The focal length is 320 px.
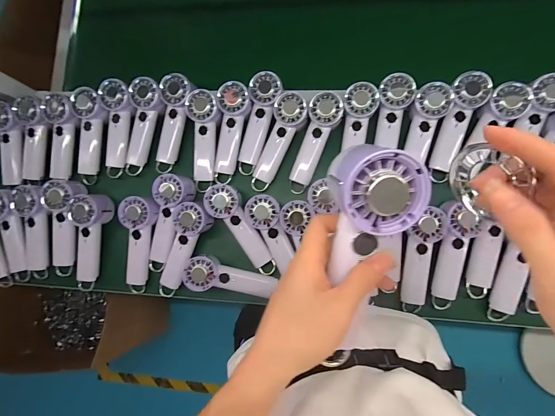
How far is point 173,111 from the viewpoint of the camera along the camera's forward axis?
645 mm

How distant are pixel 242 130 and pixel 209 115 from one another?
0.07 m

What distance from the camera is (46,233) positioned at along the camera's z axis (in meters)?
0.67

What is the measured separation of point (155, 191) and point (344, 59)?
0.88 m

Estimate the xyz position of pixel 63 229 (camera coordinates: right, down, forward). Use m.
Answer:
(-0.444, 0.045, 0.661)

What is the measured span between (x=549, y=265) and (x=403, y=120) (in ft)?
1.63

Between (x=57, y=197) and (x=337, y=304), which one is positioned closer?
(x=337, y=304)

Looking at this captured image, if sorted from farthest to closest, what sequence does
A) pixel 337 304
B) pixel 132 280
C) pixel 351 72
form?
pixel 351 72
pixel 132 280
pixel 337 304

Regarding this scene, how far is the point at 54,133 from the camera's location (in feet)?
2.25

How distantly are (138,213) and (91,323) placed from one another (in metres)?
0.86

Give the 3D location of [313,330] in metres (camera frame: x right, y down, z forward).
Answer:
(0.025, 0.085, 0.222)

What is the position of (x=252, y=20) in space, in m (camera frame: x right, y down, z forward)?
(-0.080, -0.589, 0.998)

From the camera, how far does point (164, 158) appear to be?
0.67m

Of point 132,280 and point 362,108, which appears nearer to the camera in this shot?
point 362,108

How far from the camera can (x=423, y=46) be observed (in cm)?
111.2

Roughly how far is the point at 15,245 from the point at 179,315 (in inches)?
36.77

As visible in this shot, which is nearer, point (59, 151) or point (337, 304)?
point (337, 304)

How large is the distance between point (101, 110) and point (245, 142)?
311mm

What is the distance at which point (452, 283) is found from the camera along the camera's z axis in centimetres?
56.3

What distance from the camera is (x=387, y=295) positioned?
57.9 centimetres

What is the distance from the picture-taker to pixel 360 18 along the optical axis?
1074 millimetres

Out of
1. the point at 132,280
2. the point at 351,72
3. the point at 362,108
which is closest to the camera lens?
the point at 362,108

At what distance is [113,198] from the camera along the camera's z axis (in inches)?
27.20
